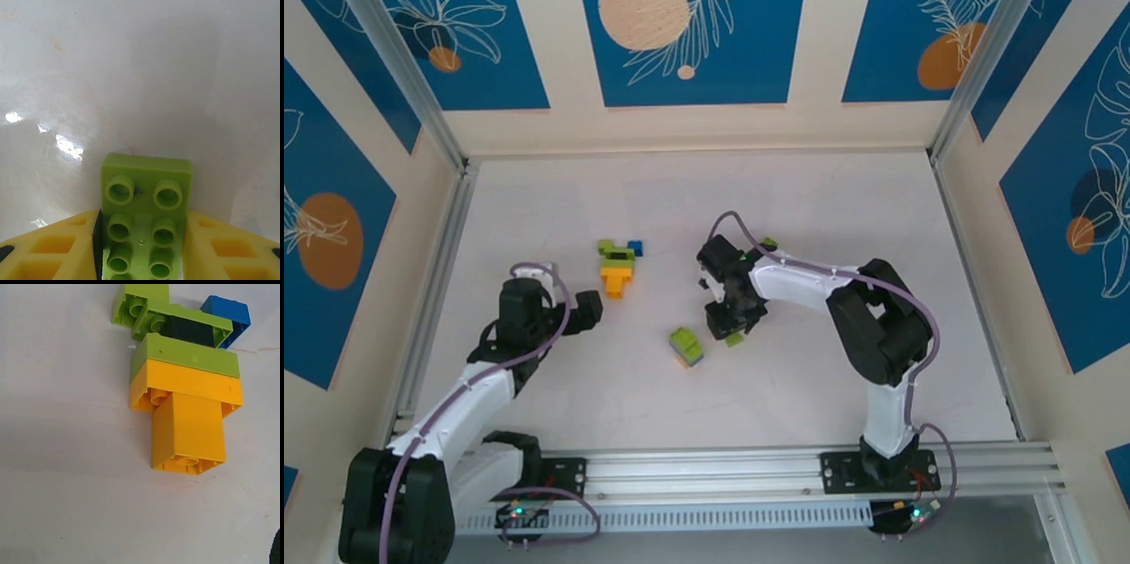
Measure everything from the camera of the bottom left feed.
<question>What's the approach distance from the fingertips to the part-built carrot at (185, 403)?
[A] 104 mm [B] 198 mm</question>
<answer>A</answer>
<question>The gripper needs to line up with the part-built carrot at (185, 403); what side-to-side move does that take?
[A] left 43 mm [B] right 43 mm</question>
<answer>B</answer>
